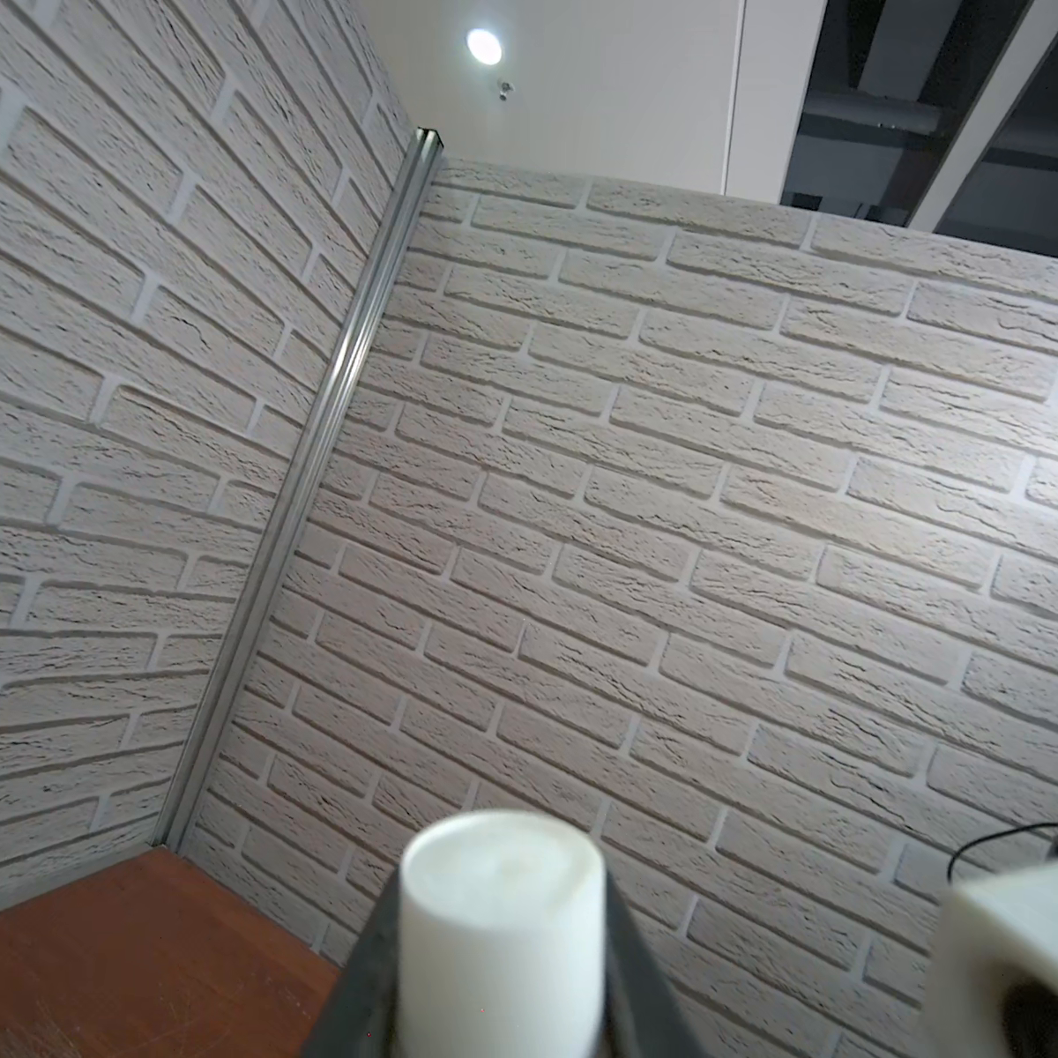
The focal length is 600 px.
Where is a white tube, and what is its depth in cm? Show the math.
Pixel: (501, 875)
Endpoints: (398, 933), (604, 935)
Size in the image = √((604 - 398)² + (935 - 933)²) = 206 px
Real size ≈ 2.4 cm
Depth = focal length × real size / size in the image = 600 × 2.4 / 206 = 7.0 cm
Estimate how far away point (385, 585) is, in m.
0.76
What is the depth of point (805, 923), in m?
0.60
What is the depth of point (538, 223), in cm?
75.4
